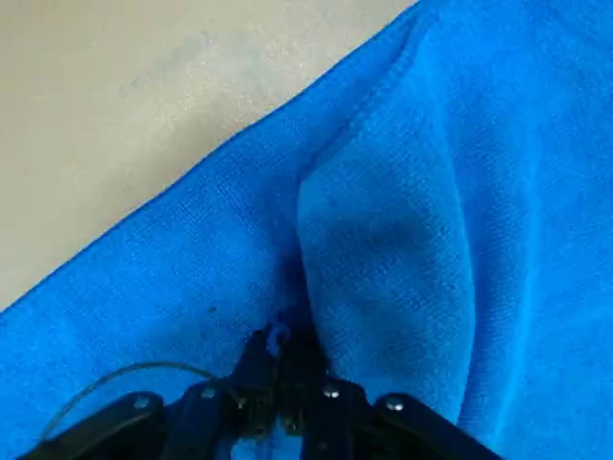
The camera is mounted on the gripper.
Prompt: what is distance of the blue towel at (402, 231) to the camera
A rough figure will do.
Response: Relative to the camera, the blue towel at (402, 231) sits at a depth of 0.14 m.

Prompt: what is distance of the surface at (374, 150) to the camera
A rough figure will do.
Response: Relative to the camera, the surface at (374, 150) sits at a depth of 0.14 m.

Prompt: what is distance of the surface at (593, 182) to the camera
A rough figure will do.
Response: Relative to the camera, the surface at (593, 182) sits at a depth of 0.16 m.

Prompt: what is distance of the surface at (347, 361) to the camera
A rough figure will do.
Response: Relative to the camera, the surface at (347, 361) sits at a depth of 0.15 m.

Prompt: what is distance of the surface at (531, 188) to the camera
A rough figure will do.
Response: Relative to the camera, the surface at (531, 188) sits at a depth of 0.16 m.

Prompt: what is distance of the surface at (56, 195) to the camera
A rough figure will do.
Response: Relative to the camera, the surface at (56, 195) sits at a depth of 0.15 m.

